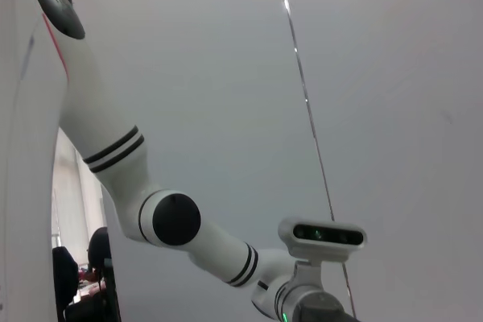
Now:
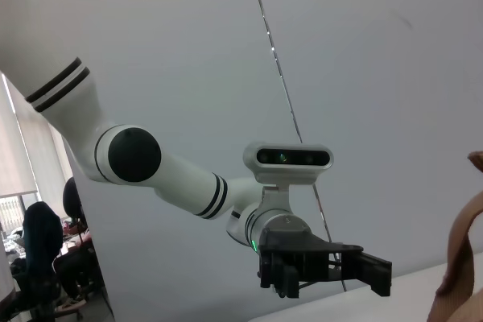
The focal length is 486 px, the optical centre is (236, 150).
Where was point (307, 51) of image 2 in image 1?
[344, 123]
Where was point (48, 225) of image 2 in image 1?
[66, 272]
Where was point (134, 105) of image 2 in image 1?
[171, 163]
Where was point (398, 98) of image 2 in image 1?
[432, 177]
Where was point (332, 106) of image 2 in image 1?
[365, 179]
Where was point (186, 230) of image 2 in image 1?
[210, 292]
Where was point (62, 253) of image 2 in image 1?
[74, 301]
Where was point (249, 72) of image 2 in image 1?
[285, 140]
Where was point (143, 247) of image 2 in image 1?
[166, 306]
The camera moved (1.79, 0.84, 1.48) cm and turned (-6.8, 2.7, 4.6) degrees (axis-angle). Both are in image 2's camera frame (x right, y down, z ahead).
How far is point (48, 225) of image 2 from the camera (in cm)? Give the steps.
Match in image 1: (66, 272)
Lens distortion: small
Corrected for the turn = (66, 272) rotated by (6.8, -2.7, -4.6) degrees = (52, 228)
Disparity in x = 52 - 48 = 4 px, too small to triangulate
Depth by eye ≈ 404.5 cm
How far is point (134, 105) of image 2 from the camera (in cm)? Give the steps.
Match in image 1: (171, 163)
Lens distortion: small
Corrected for the turn = (171, 163) rotated by (6.8, -2.7, -4.6) degrees = (146, 111)
Disparity in x = 146 - 134 = 12 px
Pixels from centre = 146 - 236 = -90 px
Depth = (focal length · move right - pixels from centre · move ahead) / disparity = (486 · 1.79 - (-90) · 1.48) / 12 = (869.94 - (-133.2)) / 12 = 1003.14 / 12 = 83.6 cm
